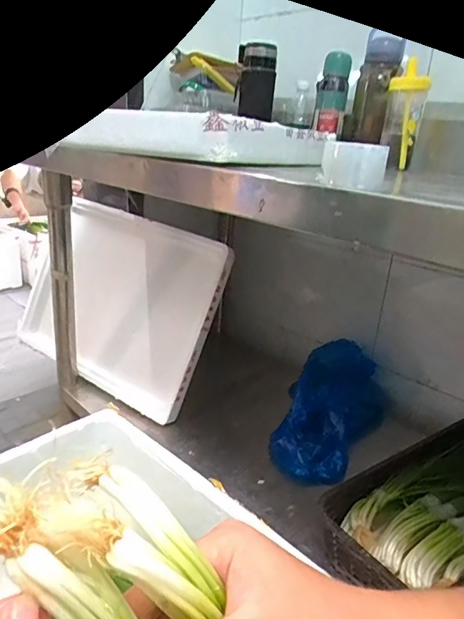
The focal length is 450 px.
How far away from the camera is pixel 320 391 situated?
3.507 feet

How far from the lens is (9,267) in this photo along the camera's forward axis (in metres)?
2.211

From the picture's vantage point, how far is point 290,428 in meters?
0.996

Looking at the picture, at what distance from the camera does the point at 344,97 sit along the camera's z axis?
97.0 cm

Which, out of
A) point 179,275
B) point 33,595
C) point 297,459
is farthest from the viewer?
point 179,275

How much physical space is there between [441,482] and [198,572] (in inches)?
30.47

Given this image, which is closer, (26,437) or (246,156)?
(246,156)

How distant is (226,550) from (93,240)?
106.1cm

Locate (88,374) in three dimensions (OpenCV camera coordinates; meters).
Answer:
(-0.370, 0.168, 1.151)

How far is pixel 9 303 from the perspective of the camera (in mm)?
2126

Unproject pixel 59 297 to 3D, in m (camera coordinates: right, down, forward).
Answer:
(-0.405, -0.028, 1.050)

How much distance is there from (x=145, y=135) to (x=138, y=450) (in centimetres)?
52.4

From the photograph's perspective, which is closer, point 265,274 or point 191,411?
point 191,411

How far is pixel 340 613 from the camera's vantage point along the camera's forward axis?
21.5 cm

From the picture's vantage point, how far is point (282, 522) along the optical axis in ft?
2.703

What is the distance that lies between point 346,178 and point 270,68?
0.632 m

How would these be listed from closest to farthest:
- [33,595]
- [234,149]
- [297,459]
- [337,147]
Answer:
[33,595], [337,147], [234,149], [297,459]

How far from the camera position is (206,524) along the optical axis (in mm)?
715

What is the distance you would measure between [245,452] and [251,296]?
0.560 metres

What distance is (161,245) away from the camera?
1.095 metres

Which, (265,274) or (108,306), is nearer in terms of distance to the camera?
(108,306)

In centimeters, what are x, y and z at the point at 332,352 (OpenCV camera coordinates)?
(25.4, 10.8, 113.5)

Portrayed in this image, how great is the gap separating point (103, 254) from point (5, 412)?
22.16 inches
